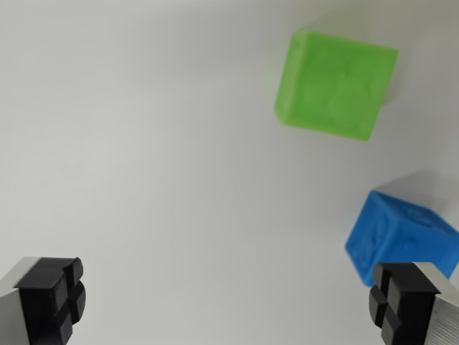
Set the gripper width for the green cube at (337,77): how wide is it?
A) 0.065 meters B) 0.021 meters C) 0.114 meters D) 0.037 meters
A) 0.065 meters
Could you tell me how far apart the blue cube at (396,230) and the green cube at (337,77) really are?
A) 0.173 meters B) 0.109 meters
B) 0.109 meters
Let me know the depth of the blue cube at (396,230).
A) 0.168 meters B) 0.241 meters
B) 0.241 meters
